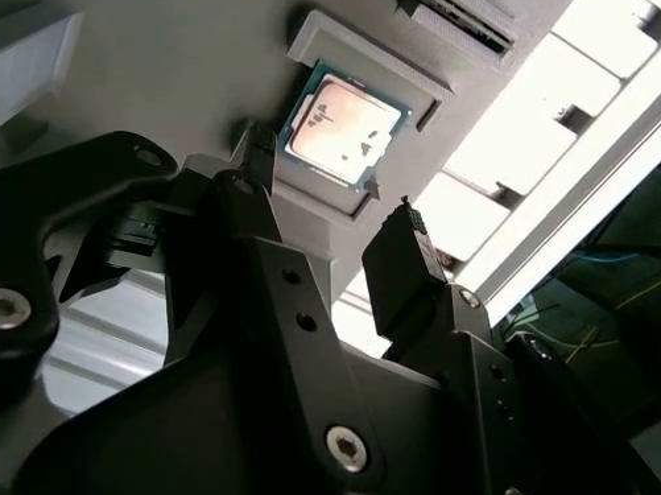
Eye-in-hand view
**From the camera's point of view, which is nearer: the spot at [577, 229] or the spot at [383, 143]? Use a full sentence.**
Of the spot at [577, 229] and the spot at [383, 143], nearest the camera position is the spot at [383, 143].

**Judging by depth only, is the spot at [346, 81] nearer to the viewer than the spot at [79, 201]?**
nope

**Find the depth of the spot at [558, 169]. Use a full sentence.**
The camera's distance to the spot at [558, 169] comes out to 0.218 m.

**Relative to the camera, is the spot at [512, 276] nearer than the spot at [144, 449]?**
nope

**So how far is the spot at [79, 201] from the spot at [577, 229]? Use a full sentence.**
The 3D distance between the spot at [79, 201] and the spot at [577, 229] comes to 0.209 m.

**Kindly provide the distance between the spot at [346, 81] and the spot at [512, 276]. Use a full sentence.**
As the crow flies, the spot at [346, 81] to the spot at [512, 276] is 0.128 m.

